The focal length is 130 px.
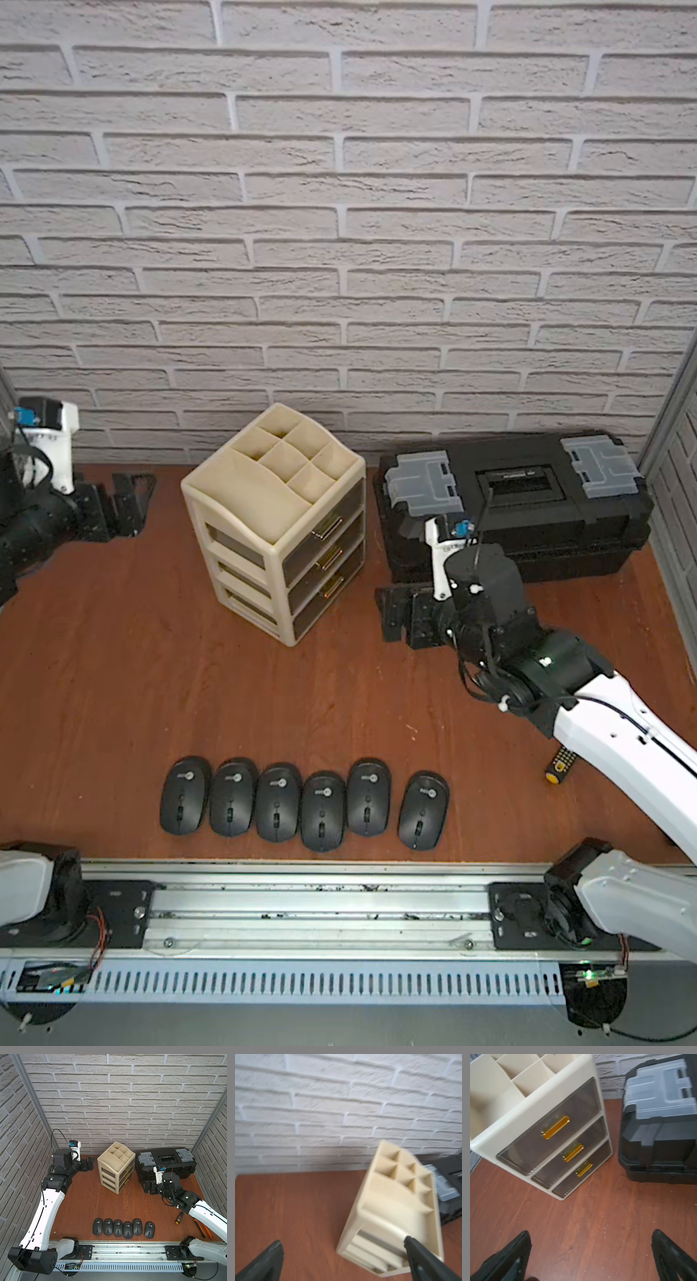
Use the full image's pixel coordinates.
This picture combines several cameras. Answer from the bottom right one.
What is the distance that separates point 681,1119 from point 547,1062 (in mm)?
231

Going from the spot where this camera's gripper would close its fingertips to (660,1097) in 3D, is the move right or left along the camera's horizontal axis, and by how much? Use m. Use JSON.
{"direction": "right", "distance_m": 0.118}

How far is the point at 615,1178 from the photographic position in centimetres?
35.6

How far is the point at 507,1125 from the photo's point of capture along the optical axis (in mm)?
175

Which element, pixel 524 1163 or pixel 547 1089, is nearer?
pixel 547 1089

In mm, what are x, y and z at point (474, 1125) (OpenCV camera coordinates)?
(-172, -62, 215)

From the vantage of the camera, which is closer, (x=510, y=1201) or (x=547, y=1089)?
(x=547, y=1089)

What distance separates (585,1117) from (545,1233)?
30.0 cm

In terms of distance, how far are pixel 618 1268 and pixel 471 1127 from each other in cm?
35.9

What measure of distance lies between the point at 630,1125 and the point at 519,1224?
0.396 meters

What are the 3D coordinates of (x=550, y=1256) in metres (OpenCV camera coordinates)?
(-0.082, 0.207, 0.326)

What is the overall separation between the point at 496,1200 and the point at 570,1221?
11.52 inches

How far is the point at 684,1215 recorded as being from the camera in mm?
267

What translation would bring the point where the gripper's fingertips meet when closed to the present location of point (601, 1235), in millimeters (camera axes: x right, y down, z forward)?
(38, 103, 211)

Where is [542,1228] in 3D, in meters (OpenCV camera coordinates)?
(-0.111, 0.157, 0.366)

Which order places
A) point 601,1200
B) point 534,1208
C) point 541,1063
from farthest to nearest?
1. point 534,1208
2. point 601,1200
3. point 541,1063

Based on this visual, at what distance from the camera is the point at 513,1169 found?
0.224 metres

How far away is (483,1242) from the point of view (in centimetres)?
41.0

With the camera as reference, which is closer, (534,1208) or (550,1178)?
(550,1178)

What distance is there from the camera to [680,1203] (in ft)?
0.912

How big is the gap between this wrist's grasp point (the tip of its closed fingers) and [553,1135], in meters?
0.169

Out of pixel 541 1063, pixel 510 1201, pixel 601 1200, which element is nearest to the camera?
pixel 541 1063

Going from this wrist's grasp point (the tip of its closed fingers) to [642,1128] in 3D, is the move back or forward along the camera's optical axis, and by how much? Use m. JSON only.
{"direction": "forward", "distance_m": 0.090}

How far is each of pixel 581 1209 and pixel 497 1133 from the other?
0.254 metres

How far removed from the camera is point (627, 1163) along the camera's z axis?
238mm

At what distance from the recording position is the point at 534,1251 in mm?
346

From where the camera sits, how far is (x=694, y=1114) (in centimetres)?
16.5
